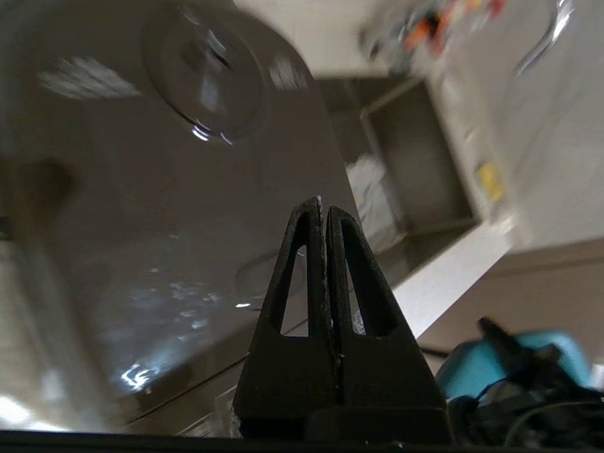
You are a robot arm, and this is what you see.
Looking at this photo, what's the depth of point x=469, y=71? It's 38.7 inches away.
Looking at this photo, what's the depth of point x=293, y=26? It's 27.5 inches away.
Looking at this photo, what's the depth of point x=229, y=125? It's 11.8 inches away.
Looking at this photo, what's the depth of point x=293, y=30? It's 27.8 inches away.
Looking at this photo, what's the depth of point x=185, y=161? It's 11.0 inches away.
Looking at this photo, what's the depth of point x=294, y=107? It's 13.4 inches away.
